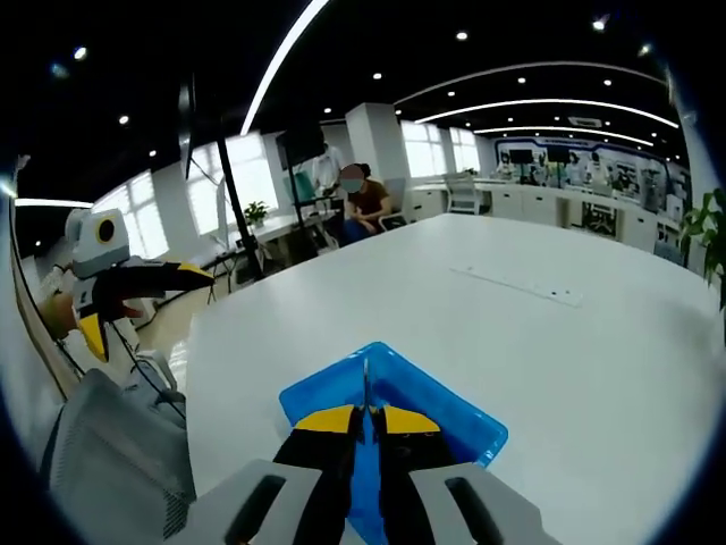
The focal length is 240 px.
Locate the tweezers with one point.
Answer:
[365,387]

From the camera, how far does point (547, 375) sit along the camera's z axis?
0.207 meters

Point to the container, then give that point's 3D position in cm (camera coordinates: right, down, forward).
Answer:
(448,424), at (7.2, 11.8, 17.7)

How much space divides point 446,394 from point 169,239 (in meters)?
4.558

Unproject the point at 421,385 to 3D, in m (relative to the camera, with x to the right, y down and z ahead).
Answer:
(0.050, 0.086, 0.199)

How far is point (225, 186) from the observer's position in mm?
622

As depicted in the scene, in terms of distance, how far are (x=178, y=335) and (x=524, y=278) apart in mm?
3056

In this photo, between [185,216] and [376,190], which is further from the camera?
[185,216]

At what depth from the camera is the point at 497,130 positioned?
434.0 centimetres

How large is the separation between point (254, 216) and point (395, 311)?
2969 mm

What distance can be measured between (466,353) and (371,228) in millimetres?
1873

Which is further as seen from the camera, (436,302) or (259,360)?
(436,302)

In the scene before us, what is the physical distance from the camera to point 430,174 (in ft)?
15.022

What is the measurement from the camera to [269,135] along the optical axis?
345.3 centimetres

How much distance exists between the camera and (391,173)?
3.748 meters

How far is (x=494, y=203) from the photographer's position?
7.137ft

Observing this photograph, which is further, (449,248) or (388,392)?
(449,248)

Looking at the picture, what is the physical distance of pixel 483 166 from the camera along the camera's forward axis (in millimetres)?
5241

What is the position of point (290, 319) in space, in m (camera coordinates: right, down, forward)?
(-0.143, 0.058, 0.438)
